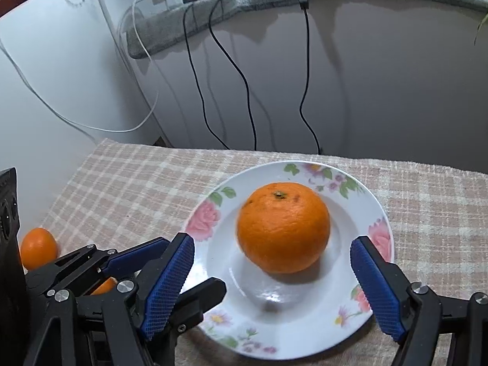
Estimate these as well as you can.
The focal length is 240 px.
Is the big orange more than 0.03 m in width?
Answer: Yes.
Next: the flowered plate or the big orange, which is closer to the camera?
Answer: The big orange.
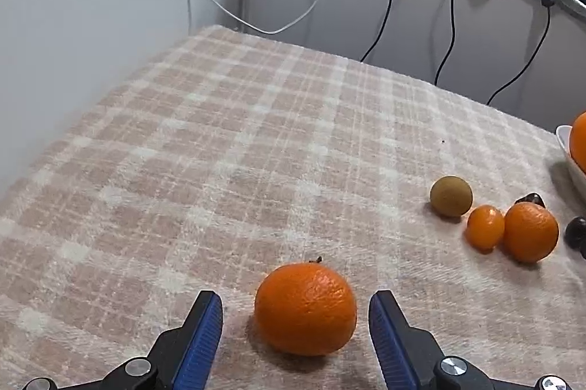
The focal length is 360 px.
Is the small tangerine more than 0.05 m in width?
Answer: No.
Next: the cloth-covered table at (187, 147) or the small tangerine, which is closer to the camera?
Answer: The small tangerine.
